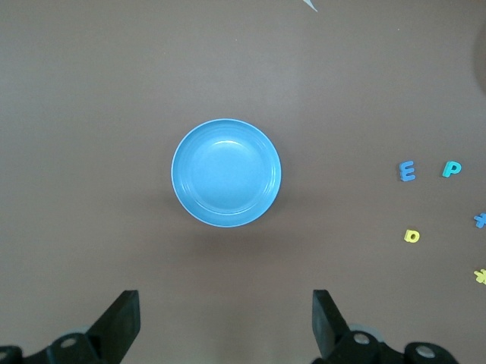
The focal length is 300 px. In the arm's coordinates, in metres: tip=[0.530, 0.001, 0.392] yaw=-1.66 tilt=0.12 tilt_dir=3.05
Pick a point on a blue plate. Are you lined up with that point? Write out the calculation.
Blue plate: at (226, 171)
Going straight down, the gripper lands at: (239, 175)
Gap right in the picture ≈ -0.025 m
Gap up in the picture ≈ 0.009 m
Picture right, in the arm's axes = (cos(yaw), sin(yaw)) = (cos(-1.66), sin(-1.66)) = (-0.089, -0.996)
Picture up, in the arm's axes = (-sin(yaw), cos(yaw)) = (0.996, -0.089)
Move = gap right × picture right + gap up × picture up = -0.025 × (-0.089, -0.996) + 0.009 × (0.996, -0.089) = (0.011, 0.024) m
New position = tip + move = (0.530, 0.001) + (0.011, 0.024) = (0.541, 0.025) m
Length of the move = √(0.011² + 0.024²) = 0.026 m
Lined up (within 0.02 m)? 0.026 ≥ 0.02, so no
